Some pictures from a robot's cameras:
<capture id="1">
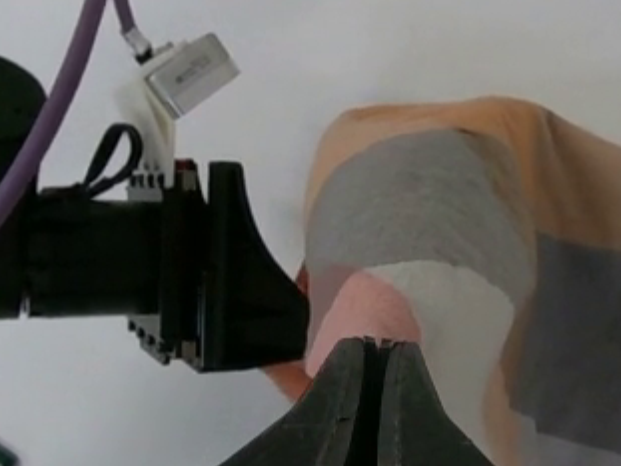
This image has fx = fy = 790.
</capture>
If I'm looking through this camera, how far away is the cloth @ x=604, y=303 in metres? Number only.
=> 0.405
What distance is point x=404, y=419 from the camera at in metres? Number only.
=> 0.100
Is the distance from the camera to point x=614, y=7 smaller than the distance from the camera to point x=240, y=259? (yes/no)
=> no
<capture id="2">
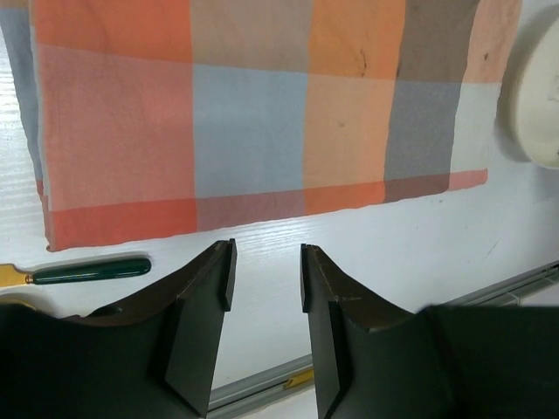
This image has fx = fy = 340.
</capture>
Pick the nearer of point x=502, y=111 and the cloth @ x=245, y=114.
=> cloth @ x=245, y=114
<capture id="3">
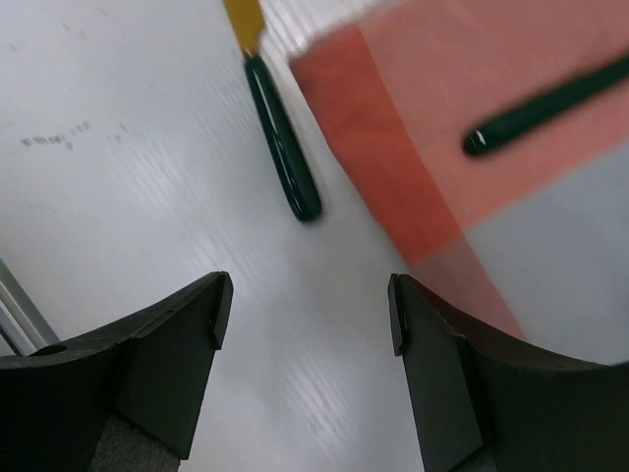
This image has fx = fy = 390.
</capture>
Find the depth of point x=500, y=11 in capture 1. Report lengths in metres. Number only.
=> 0.485
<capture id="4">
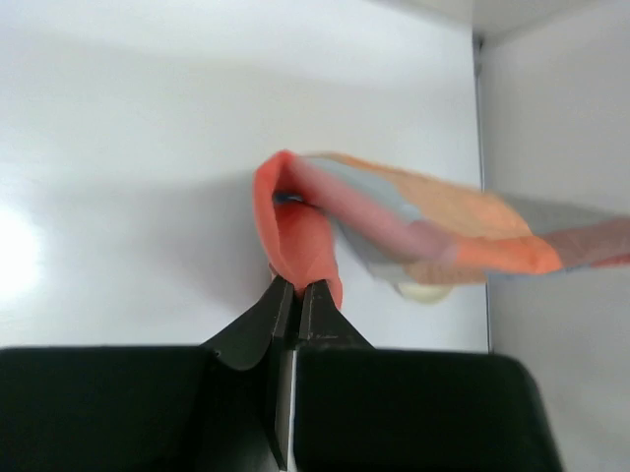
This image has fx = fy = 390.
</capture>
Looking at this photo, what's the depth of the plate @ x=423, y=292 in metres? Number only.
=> 0.669
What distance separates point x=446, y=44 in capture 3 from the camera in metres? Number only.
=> 0.162
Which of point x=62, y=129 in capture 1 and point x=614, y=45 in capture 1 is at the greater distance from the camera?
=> point x=62, y=129 in capture 1
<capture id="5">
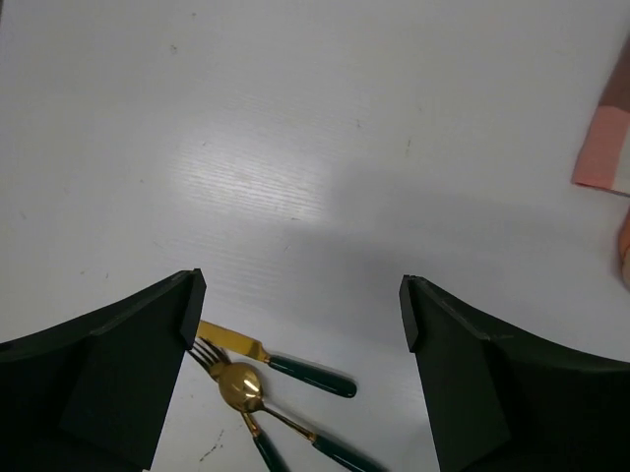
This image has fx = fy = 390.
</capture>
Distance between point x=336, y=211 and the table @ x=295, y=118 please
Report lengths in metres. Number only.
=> 0.085
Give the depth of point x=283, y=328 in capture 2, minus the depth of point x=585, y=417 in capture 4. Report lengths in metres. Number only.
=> -0.342
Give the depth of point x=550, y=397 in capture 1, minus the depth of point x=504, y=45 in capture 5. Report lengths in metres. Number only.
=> 0.108
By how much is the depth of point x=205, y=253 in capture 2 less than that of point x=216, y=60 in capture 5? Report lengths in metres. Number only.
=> 0.195
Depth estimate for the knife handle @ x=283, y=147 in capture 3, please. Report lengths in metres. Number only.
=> 0.179
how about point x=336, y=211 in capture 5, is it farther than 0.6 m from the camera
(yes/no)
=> no
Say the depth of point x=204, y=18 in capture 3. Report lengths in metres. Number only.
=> 0.183
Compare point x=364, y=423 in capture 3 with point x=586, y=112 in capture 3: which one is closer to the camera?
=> point x=586, y=112 in capture 3
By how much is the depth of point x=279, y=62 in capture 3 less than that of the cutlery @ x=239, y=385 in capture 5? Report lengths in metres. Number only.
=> 0.163
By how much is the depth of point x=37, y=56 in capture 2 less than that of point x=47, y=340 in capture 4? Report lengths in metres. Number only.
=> 0.161
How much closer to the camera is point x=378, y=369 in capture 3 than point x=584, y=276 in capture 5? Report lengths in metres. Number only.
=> 0.124
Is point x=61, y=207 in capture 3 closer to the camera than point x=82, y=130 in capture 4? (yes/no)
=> yes
